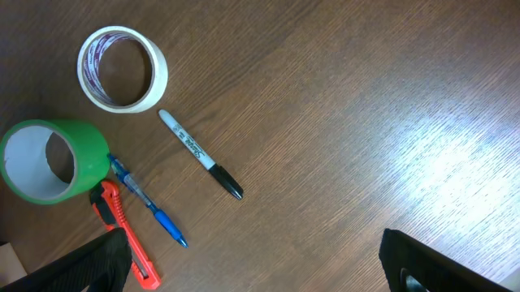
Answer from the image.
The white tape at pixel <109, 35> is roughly 3.7 in across.
